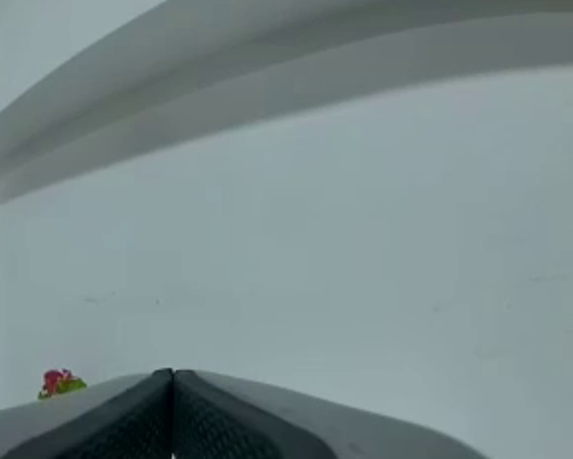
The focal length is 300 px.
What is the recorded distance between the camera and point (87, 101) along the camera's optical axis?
541 mm

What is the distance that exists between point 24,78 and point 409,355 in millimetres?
873

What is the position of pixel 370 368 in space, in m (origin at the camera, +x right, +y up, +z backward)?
(0.131, -0.199, -0.439)

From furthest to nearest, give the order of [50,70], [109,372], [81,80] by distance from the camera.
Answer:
[109,372] > [81,80] > [50,70]

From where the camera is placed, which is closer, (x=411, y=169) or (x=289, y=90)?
(x=411, y=169)

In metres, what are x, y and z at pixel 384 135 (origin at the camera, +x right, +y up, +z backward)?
(0.150, 0.136, -0.459)

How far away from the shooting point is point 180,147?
0.523 meters

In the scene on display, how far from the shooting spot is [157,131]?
0.535 meters

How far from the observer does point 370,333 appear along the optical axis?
1.455 ft

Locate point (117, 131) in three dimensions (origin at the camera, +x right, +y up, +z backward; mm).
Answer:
(-354, 220, -556)

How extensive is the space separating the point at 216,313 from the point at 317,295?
0.167m

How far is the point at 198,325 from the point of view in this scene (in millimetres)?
491

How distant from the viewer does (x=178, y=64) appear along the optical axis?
517mm

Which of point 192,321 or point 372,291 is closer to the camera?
point 372,291

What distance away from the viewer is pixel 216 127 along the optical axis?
20.08 inches

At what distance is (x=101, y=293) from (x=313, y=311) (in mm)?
428

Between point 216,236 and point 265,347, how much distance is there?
198 millimetres

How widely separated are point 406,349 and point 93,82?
2.398 ft

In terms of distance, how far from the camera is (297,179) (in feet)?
1.571

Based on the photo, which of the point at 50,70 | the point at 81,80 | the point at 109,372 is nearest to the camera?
the point at 50,70

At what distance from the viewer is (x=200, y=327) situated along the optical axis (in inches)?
19.26

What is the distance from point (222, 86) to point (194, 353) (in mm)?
488
